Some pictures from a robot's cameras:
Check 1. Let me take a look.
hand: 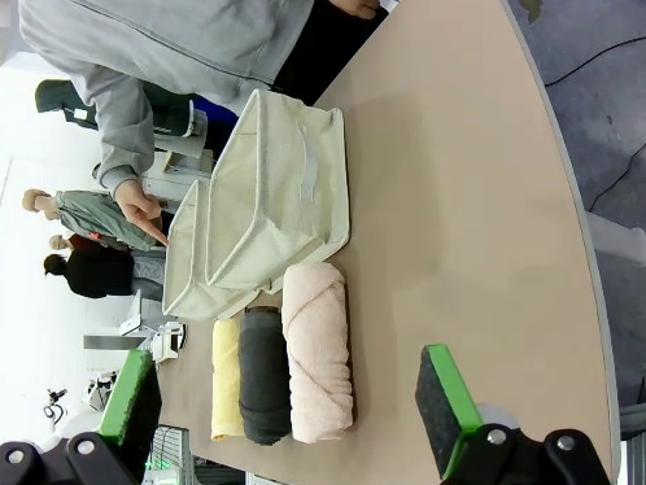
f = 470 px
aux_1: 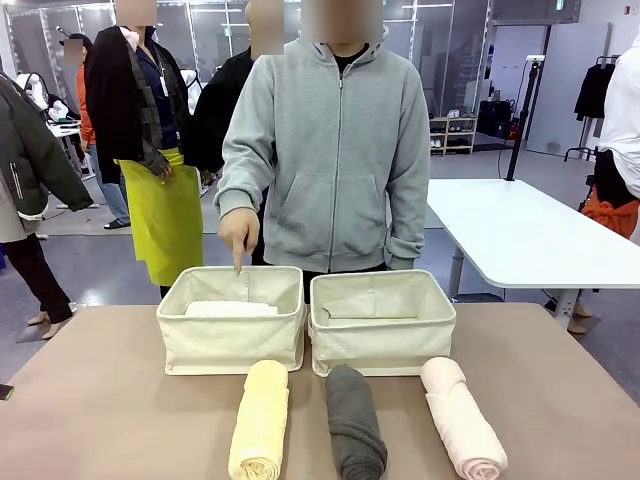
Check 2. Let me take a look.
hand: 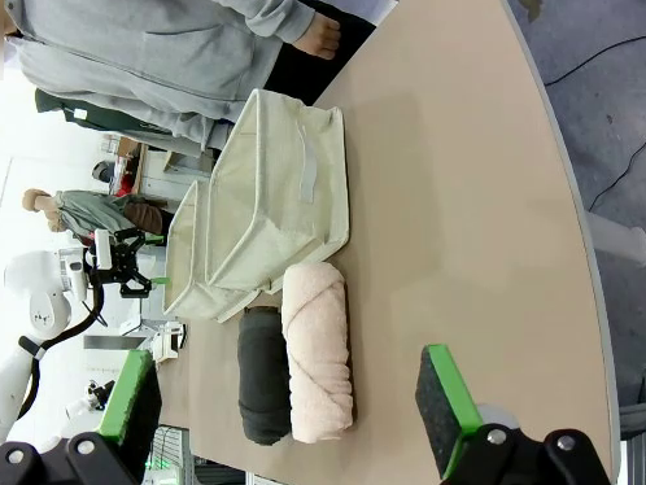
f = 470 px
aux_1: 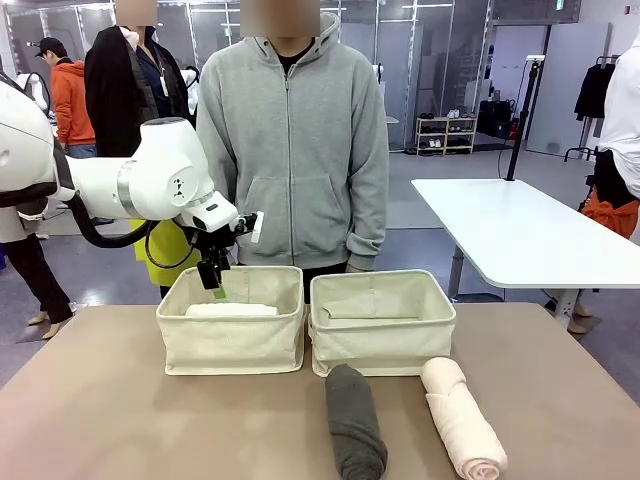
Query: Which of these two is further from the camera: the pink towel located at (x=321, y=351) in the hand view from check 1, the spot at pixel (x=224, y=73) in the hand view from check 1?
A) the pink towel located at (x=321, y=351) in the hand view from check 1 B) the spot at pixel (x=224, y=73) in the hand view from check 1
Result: B) the spot at pixel (x=224, y=73) in the hand view from check 1
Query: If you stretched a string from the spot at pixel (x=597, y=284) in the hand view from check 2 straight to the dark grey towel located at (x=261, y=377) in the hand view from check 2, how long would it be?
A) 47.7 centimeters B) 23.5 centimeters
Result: A) 47.7 centimeters
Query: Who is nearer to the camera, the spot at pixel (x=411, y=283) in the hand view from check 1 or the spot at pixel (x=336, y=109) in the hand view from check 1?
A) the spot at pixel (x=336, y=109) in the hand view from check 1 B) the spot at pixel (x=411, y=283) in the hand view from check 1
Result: B) the spot at pixel (x=411, y=283) in the hand view from check 1
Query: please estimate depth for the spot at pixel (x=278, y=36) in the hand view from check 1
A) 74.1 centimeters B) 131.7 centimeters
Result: A) 74.1 centimeters
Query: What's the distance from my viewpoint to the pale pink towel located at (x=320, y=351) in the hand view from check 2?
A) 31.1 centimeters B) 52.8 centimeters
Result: B) 52.8 centimeters
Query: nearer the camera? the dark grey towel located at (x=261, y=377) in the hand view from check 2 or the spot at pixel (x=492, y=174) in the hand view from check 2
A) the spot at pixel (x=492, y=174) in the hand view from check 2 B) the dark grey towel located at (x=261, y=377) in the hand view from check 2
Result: A) the spot at pixel (x=492, y=174) in the hand view from check 2
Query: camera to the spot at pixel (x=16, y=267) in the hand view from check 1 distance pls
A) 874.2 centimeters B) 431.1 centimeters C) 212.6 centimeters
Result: B) 431.1 centimeters
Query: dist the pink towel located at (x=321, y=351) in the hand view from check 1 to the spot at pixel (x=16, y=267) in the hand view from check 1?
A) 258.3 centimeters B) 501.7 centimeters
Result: B) 501.7 centimeters
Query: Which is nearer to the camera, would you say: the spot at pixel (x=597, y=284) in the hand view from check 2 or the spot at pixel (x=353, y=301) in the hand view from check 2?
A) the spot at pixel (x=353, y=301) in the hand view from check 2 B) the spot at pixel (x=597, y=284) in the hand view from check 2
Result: B) the spot at pixel (x=597, y=284) in the hand view from check 2
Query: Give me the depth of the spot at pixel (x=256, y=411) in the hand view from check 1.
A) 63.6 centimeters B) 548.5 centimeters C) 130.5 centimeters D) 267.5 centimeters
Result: A) 63.6 centimeters
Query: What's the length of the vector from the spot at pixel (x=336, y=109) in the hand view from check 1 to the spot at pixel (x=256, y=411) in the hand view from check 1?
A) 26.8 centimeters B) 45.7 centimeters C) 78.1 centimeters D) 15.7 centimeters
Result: B) 45.7 centimeters
